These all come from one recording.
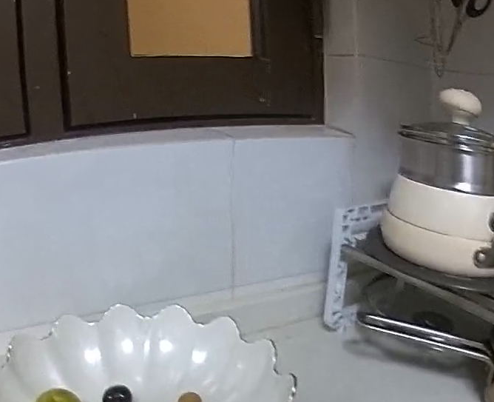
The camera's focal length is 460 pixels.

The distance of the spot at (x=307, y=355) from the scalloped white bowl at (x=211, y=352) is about 14.0 cm.
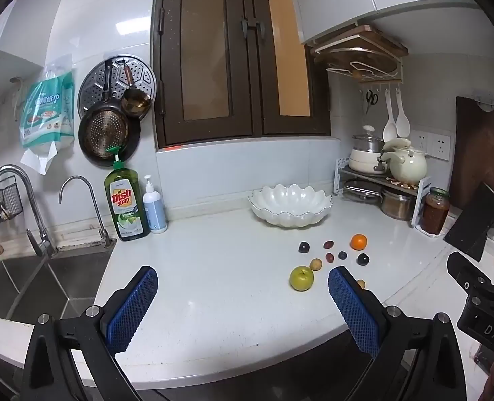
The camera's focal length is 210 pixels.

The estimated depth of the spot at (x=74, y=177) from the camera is 45.7 cm.
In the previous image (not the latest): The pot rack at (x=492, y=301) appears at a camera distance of 40.5 cm.
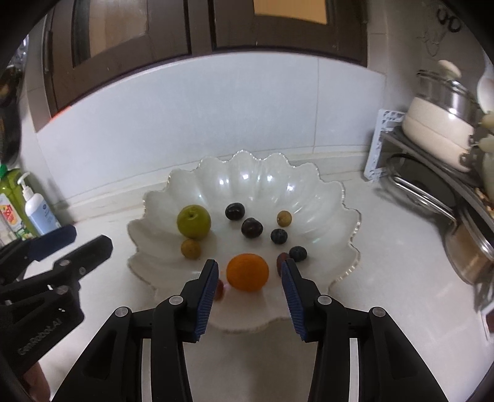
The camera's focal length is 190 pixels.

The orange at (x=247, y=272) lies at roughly 18.4 cm from the camera.
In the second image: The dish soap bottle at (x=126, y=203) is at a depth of 54.7 cm.
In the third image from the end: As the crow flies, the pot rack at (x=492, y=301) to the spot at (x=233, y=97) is 39.1 cm.
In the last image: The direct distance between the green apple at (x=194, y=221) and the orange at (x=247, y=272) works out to 10.2 cm.
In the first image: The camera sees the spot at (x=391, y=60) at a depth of 61.7 cm.
